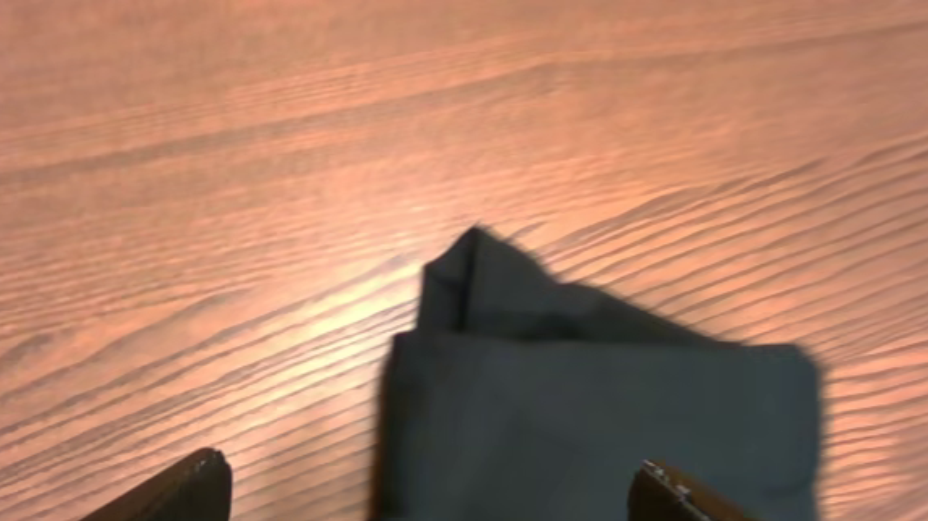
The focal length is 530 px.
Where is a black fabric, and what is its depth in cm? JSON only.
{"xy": [553, 387], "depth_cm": 25.1}
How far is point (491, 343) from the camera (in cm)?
25.6
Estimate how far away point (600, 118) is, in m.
0.322
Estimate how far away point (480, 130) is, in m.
0.310
